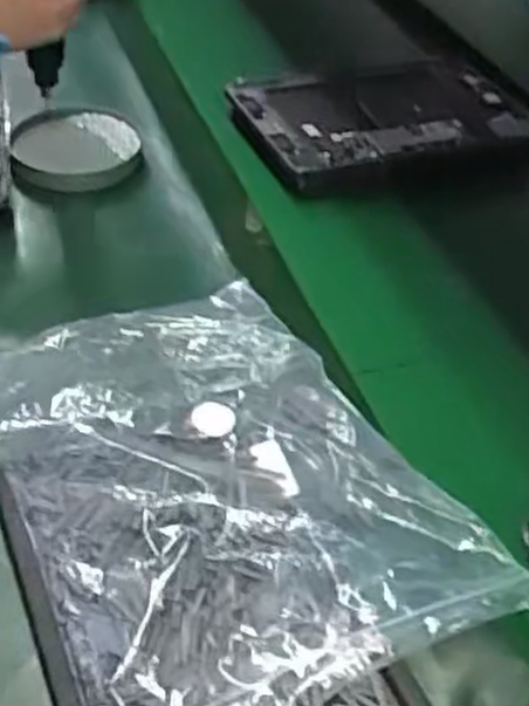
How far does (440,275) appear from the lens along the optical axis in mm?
684

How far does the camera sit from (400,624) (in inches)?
16.50

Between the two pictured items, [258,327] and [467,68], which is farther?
[467,68]

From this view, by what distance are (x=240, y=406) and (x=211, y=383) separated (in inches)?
1.28

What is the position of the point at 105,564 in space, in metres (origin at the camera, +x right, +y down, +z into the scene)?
(-0.077, 0.103, 0.422)

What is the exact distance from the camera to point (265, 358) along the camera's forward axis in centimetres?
56.8

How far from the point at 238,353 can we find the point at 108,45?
46.3 cm

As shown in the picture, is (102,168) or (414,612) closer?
(414,612)

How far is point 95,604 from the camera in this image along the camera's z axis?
0.41 m

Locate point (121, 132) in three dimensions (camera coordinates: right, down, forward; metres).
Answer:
(-0.123, -0.187, 0.755)

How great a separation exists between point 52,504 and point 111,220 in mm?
306

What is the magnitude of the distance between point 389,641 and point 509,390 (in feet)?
0.71

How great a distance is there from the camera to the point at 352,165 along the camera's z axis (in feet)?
2.46

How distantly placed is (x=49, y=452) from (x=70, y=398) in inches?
1.30

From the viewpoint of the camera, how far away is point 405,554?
1.492ft

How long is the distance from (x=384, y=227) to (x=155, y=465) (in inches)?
13.44

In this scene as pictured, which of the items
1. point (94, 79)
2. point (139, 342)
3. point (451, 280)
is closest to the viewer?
point (139, 342)

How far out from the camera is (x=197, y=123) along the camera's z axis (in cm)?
81.3

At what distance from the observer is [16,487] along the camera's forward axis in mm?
455

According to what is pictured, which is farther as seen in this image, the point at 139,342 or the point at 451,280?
the point at 451,280

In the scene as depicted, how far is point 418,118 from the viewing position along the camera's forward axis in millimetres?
817

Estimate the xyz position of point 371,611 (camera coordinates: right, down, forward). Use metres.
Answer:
(0.050, 0.123, 0.424)

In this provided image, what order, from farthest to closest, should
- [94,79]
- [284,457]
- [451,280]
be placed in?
1. [94,79]
2. [451,280]
3. [284,457]
